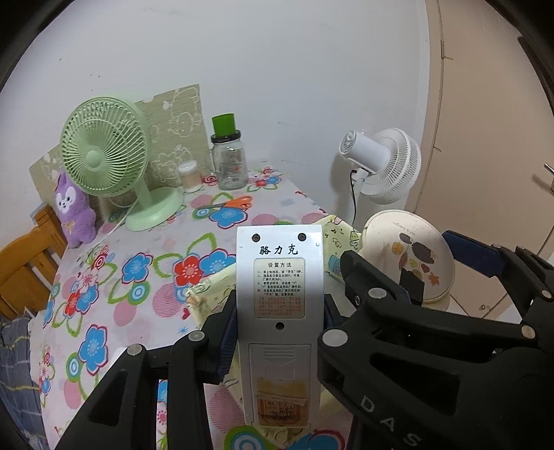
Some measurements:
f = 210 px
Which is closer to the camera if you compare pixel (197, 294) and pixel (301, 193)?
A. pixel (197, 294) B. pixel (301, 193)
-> A.
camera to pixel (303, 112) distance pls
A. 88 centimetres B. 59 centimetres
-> B.
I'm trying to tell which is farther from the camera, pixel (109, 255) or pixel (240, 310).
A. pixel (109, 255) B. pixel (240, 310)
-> A.
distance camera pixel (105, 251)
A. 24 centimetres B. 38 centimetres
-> B.
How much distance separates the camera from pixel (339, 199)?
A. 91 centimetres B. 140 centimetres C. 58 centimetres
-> A.
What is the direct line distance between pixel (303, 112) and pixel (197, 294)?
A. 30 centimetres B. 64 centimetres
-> B.
